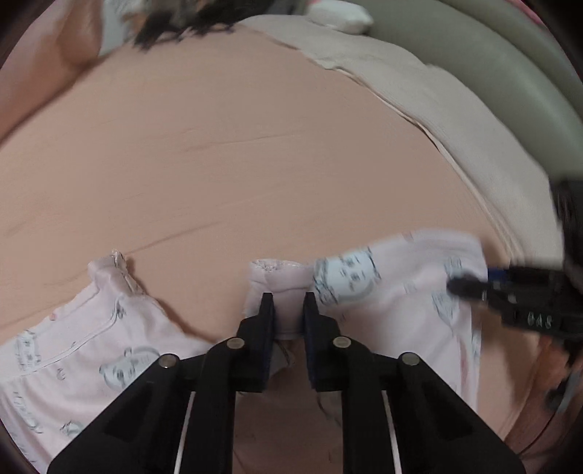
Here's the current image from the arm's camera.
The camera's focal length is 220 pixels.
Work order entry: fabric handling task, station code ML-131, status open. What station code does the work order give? Station code ML-131
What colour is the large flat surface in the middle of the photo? It is a peach or light tan colour.
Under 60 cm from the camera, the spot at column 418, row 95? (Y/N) Y
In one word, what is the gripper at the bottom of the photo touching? Fabric
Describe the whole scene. A black gripper reaches in from the bottom over a soft, tan surface with patterned white fabric lying on it. Another dark gripper-like device is at the right edge, next to the fabric. A plain white cloth and a grey-green padded shape are in the upper right.
